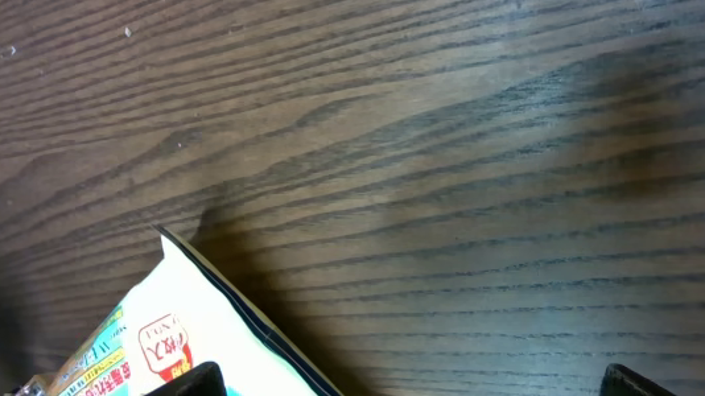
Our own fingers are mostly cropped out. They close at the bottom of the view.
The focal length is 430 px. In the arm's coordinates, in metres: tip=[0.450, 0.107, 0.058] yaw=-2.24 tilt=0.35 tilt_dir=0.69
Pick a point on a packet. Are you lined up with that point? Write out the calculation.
Packet: pixel (182, 324)
Going straight down, the gripper lands at: (470, 269)
Gap right in the image ≈ -0.114 m
Gap up in the image ≈ -0.034 m
Image right, in the arm's axes = (cos(yaw), sin(yaw)) = (cos(-2.24), sin(-2.24)) = (-0.620, -0.784)
Image up, in the arm's axes = (-sin(yaw), cos(yaw)) = (0.784, -0.620)
Move = gap right × image right + gap up × image up = -0.114 × (-0.620, -0.784) + (-0.034) × (0.784, -0.620) = (0.044, 0.110) m
Goal = tip + move = (0.450, 0.107) + (0.044, 0.110) = (0.494, 0.217) m
Length of the move = √(0.044² + 0.110²) = 0.118 m
Lined up (within 0.02 m)? 0.118 ≥ 0.02, so no
